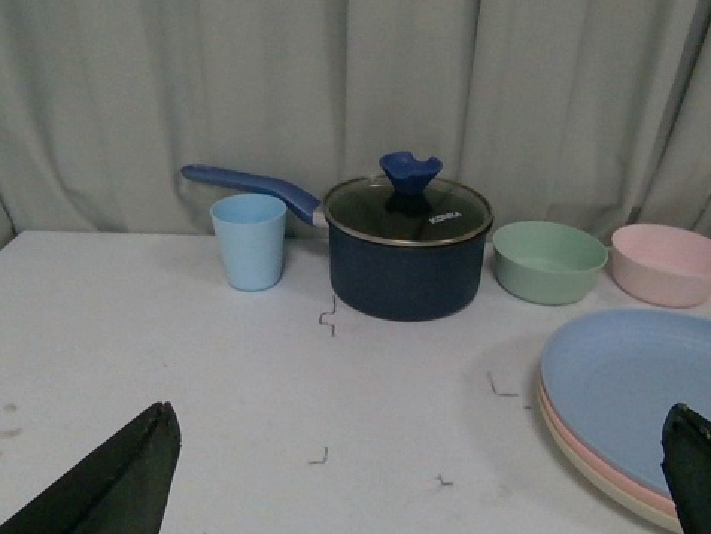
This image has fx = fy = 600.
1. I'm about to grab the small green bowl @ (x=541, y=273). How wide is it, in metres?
0.110 metres
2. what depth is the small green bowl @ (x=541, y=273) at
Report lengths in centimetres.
58.7 centimetres
